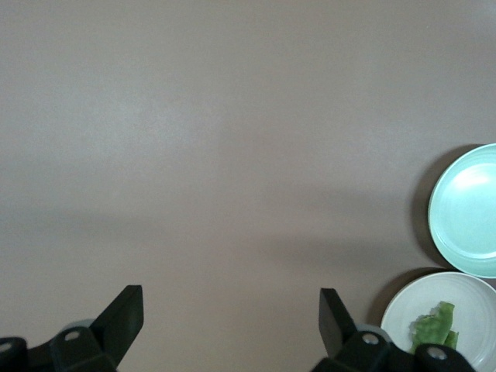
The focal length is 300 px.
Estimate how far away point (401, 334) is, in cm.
46.3
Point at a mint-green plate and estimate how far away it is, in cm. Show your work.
Location: (462, 205)
Endpoints: (461, 156), (461, 270)
Size in the image = 270 - 156 = 114 px
Actual size ≈ 16.8 cm
Depth = focal length · actual size / size in the image = 300 · 16.8 / 114 = 44.2 cm
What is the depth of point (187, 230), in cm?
44.9
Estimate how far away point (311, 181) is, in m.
0.445
